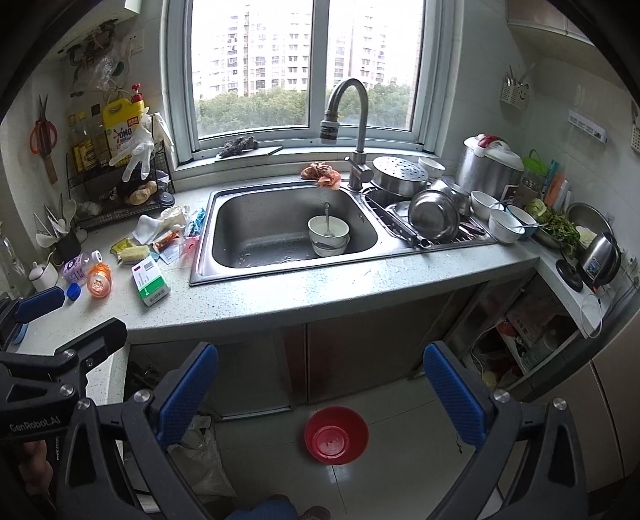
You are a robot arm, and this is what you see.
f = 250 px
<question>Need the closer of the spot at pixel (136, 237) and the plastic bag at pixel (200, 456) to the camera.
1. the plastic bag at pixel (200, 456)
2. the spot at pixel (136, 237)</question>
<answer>2</answer>
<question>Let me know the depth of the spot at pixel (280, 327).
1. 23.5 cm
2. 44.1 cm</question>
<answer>2</answer>
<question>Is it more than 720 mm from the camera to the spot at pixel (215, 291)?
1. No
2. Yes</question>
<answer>1</answer>
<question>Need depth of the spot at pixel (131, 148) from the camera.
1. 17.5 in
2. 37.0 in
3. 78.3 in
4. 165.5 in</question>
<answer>1</answer>
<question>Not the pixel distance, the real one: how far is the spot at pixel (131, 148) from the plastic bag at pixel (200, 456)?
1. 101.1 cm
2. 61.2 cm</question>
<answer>1</answer>
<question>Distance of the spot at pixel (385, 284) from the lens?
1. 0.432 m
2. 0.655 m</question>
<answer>1</answer>
